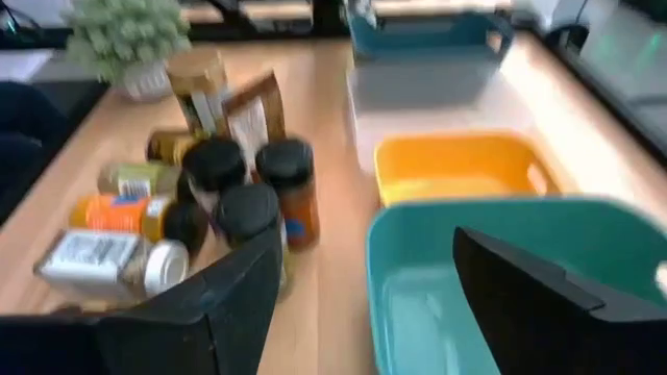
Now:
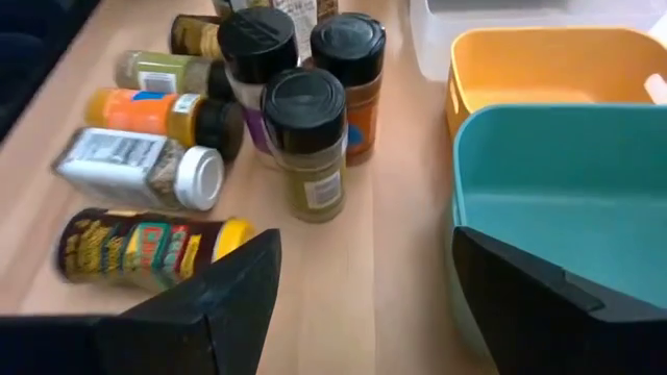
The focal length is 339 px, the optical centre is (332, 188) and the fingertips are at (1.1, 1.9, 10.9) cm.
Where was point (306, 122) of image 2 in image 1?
[246, 228]
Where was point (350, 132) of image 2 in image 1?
[289, 227]
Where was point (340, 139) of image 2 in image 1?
[276, 236]
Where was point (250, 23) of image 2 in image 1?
[207, 150]
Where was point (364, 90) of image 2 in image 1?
[300, 192]
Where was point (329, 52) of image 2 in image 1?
[269, 171]
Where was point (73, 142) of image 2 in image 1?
[55, 244]
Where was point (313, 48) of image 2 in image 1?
[257, 165]
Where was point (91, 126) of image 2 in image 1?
[73, 229]
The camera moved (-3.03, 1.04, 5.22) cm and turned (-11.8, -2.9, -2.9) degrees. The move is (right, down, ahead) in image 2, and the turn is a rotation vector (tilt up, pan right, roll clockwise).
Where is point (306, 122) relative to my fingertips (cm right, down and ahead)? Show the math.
Match in image 1: (246, 228)
Lens distortion: small
Corrected for the turn = (246, 228) rotated by (11.8, 2.9, 2.9) degrees = (264, 154)
Shift in x = 264 - 306 = -42 px
Pixels from centre = 264 - 332 = -68 px
Depth = (focal length * move right - pixels from centre * move ahead) / shift = (339 * (-3.03) - (-68) * 5.22) / (-42) = (-1027.17 - (-354.96)) / (-42) = -672.21 / (-42) = 16.0 cm
Right of the camera = (x - centre x) * depth / focal length = (306 - 332) * 16.0 / 339 = -1.2 cm
Down from the camera = (y - centre y) * depth / focal length = (122 - 188) * 16.0 / 339 = -3.1 cm
From the fingertips = (right, down, depth) - fingertips = (-1.2, -3.1, 16.0) - (1.1, 1.9, 10.9) = (-2.3, -5.0, 5.1) cm
Between the fingers? no
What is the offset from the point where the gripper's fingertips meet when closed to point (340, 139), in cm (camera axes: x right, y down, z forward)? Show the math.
Match in image 1: (276, 236)
Lens distortion: small
Corrected for the turn = (276, 236) rotated by (11.8, 2.9, 2.9) degrees = (293, 163)
Shift in x = 293 - 340 = -47 px
Pixels from centre = 293 - 332 = -39 px
Depth = (focal length * move right - pixels from centre * move ahead) / shift = (339 * (-3.03) - (-39) * 5.22) / (-47) = (-1027.17 - (-203.58)) / (-47) = -823.59 / (-47) = 17.5 cm
Right of the camera = (x - centre x) * depth / focal length = (340 - 332) * 17.5 / 339 = 0.4 cm
Down from the camera = (y - centre y) * depth / focal length = (139 - 188) * 17.5 / 339 = -2.5 cm
From the fingertips = (right, down, depth) - fingertips = (0.4, -2.5, 17.5) - (1.1, 1.9, 10.9) = (-0.7, -4.4, 6.6) cm
Between the fingers? no
